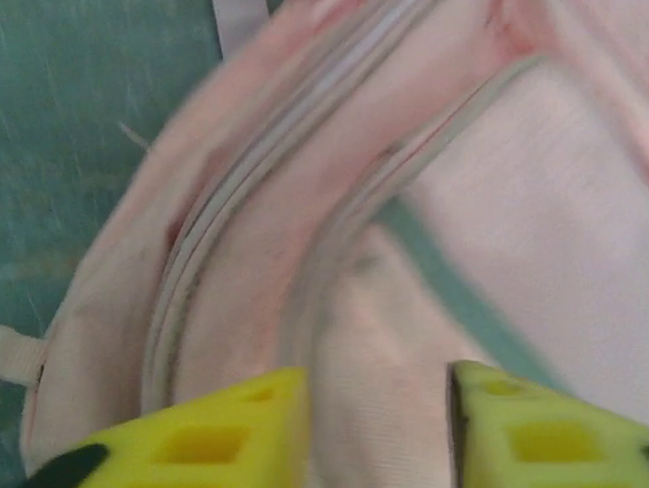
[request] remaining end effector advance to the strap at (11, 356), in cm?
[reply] about 5.4 centimeters
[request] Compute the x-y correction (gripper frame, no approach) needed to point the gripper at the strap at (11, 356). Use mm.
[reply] 115 millimeters left, 44 millimeters down
